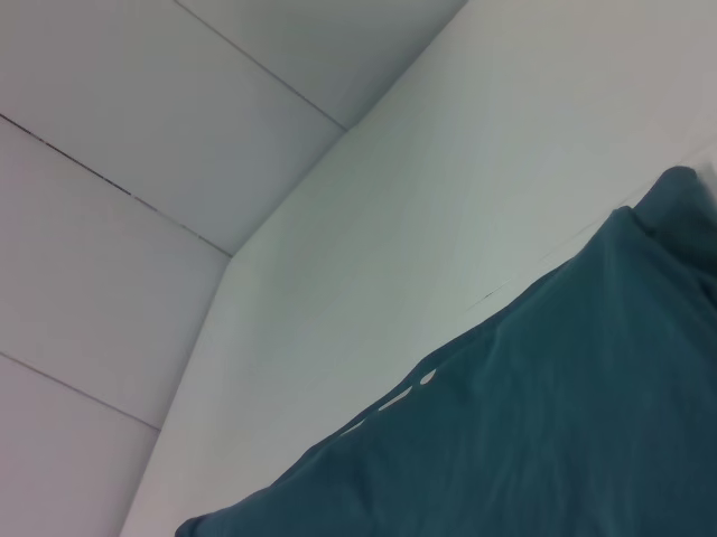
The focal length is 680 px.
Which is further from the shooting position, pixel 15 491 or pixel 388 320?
pixel 15 491

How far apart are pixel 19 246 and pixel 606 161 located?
3.101 feet

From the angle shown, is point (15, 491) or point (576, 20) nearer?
point (576, 20)

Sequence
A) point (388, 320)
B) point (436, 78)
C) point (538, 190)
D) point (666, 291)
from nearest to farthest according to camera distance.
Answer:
point (666, 291)
point (538, 190)
point (388, 320)
point (436, 78)

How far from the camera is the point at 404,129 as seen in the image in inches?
33.07

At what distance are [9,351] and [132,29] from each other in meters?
0.499

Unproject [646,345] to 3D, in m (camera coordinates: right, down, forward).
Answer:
(0.128, 0.034, 0.312)

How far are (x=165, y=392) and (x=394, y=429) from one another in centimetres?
71.6

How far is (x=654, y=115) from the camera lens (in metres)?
0.424

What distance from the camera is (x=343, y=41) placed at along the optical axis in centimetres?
96.8

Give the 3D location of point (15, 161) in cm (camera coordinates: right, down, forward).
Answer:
(-57.7, -18.0, 112.9)

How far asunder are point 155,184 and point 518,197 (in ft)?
2.768

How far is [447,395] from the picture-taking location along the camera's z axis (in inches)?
17.60

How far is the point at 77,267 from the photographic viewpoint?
1.119 m

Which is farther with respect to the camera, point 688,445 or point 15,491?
point 15,491

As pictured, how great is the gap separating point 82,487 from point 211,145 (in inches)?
21.81

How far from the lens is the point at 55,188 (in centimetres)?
115.4

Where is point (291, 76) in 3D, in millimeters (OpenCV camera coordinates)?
(-110, -290, 1016)

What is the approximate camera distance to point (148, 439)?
104.5 centimetres

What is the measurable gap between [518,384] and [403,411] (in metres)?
0.117

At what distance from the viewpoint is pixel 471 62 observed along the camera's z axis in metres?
0.771

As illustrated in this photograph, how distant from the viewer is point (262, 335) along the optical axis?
0.875m

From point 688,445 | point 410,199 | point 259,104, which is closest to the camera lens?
point 688,445
